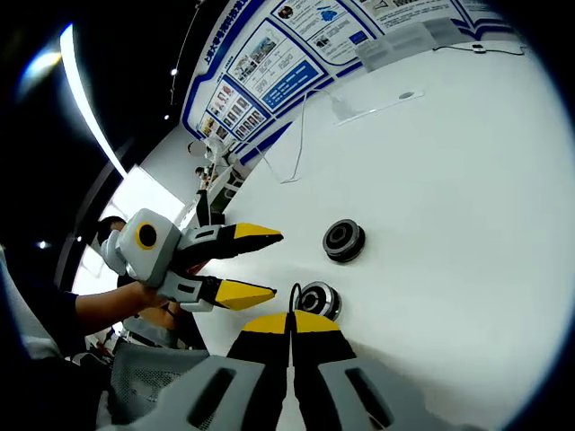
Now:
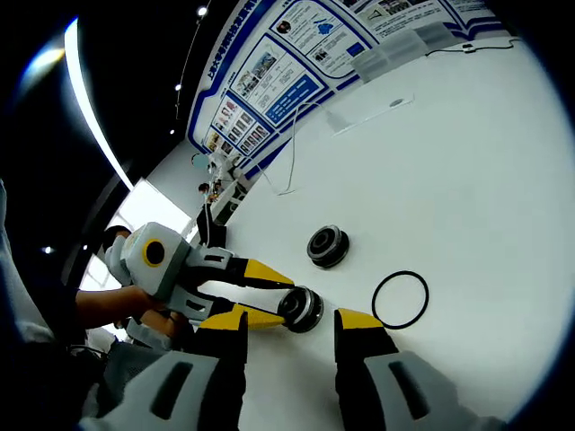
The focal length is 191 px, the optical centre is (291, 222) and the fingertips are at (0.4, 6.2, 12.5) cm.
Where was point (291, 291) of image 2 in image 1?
[309, 287]
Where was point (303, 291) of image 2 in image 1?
[322, 288]
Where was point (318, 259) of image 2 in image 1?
[335, 254]
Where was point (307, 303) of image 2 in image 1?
[327, 300]
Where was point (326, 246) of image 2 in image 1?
[344, 241]
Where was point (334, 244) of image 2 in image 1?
[353, 240]
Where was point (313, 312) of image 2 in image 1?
[333, 309]
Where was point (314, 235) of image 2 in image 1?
[329, 229]
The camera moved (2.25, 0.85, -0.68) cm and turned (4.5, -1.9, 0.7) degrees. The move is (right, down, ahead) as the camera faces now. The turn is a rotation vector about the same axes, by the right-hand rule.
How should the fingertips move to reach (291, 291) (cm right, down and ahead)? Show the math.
In image 1: (309, 287)
Lens distortion: small
Corrected for the turn = (309, 287) rotated by (-4.5, 1.9, -0.7) degrees = (317, 304)
Disparity in x = 317 - 291 = 26 px
Pixels from centre = 317 - 291 = 26 px
Depth = (focal length × move right - pixels from centre × move ahead) / disparity = (191 × 2.25 - 26 × (-0.68)) / 26 = (429.75 - (-17.68)) / 26 = 447.43 / 26 = 17.2 cm
Right of the camera ≈ 0.0 cm
Down from the camera ≈ 6.5 cm
Offset = (right, down, depth) - fingertips = (0.0, 6.5, 17.2) - (0.4, 6.2, 12.5) = (-0.4, 0.3, 4.7) cm
Between the fingers? no
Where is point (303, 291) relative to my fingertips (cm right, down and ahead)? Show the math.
In image 1: (322, 288)
Lens distortion: small
Corrected for the turn = (322, 288) rotated by (-4.5, 1.9, -0.7) degrees = (331, 305)
Disparity in x = 331 - 303 = 28 px
Pixels from centre = 331 - 291 = 40 px
Depth = (focal length × move right - pixels from centre × move ahead) / disparity = (191 × 2.25 - 40 × (-0.68)) / 28 = (429.75 - (-27.2)) / 28 = 456.95 / 28 = 16.3 cm
Right of the camera ≈ 1.1 cm
Down from the camera ≈ 6.2 cm
Offset = (right, down, depth) - fingertips = (1.1, 6.2, 16.3) - (0.4, 6.2, 12.5) = (0.7, 0.0, 3.8) cm
Between the fingers? no
